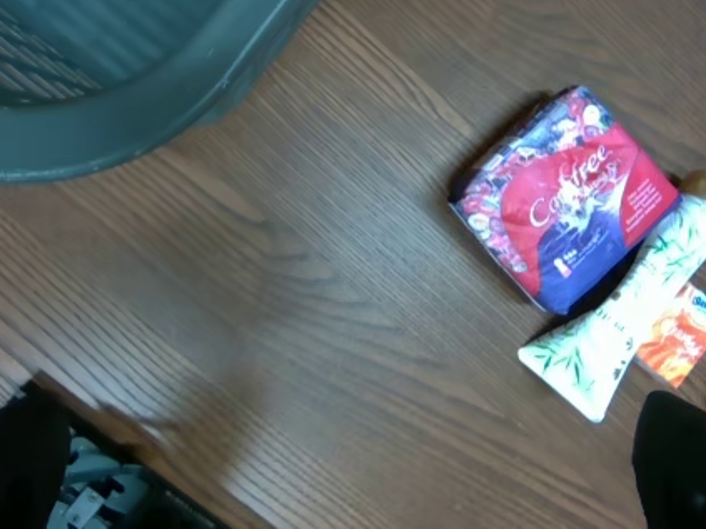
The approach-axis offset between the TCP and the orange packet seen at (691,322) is 28.0 centimetres.
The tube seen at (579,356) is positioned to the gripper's right.
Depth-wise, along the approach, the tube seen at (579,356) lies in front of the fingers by 25.1 centimetres.
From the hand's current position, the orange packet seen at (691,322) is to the right.
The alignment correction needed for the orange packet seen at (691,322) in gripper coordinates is 27.6 centimetres to the right and 18.1 centimetres down.
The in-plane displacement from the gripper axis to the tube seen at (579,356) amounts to 17.7 centimetres to the right and 19.0 centimetres down.
